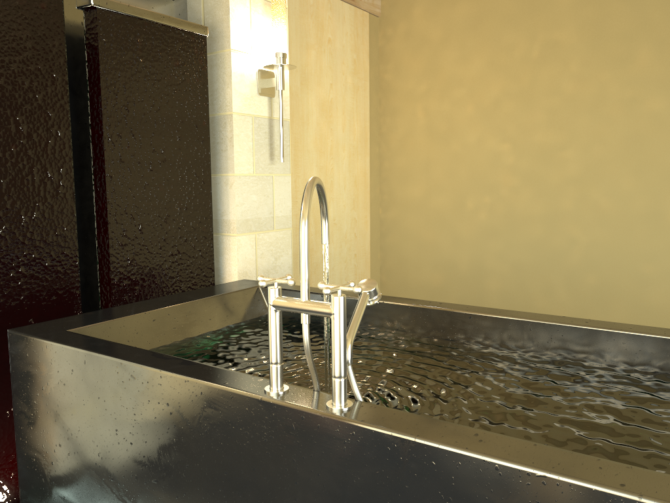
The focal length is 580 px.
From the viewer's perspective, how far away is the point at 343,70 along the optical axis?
4310mm

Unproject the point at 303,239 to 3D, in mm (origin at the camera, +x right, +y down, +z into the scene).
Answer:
(-62, -7, 1165)

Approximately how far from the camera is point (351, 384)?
1.19 meters

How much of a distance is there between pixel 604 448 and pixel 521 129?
330cm

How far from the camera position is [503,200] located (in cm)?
428

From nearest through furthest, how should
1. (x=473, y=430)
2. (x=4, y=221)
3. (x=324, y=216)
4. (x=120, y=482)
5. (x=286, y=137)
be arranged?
(x=473, y=430)
(x=324, y=216)
(x=120, y=482)
(x=4, y=221)
(x=286, y=137)

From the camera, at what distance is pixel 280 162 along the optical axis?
10.2ft

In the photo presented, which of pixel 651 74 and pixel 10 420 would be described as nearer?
pixel 10 420

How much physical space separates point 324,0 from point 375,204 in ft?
5.31

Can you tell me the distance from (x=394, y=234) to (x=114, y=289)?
9.17ft

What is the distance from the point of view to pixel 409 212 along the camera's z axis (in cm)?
473

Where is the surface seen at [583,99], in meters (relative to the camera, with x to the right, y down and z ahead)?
(1.67, -0.96, 3.91)

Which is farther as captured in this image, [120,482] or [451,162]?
[451,162]

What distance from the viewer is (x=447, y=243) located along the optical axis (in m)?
4.57

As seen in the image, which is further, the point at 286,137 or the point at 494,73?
the point at 494,73

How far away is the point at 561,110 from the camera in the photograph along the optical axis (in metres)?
4.00

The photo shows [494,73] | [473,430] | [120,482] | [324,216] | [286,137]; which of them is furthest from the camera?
[494,73]

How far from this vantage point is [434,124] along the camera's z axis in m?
4.53

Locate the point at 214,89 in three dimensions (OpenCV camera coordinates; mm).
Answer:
(-616, -786, 2978)

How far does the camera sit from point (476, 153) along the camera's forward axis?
4.37 meters

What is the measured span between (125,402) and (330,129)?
302 centimetres

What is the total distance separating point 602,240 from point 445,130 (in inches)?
55.2

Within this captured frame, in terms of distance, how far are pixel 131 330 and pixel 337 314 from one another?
3.56 ft
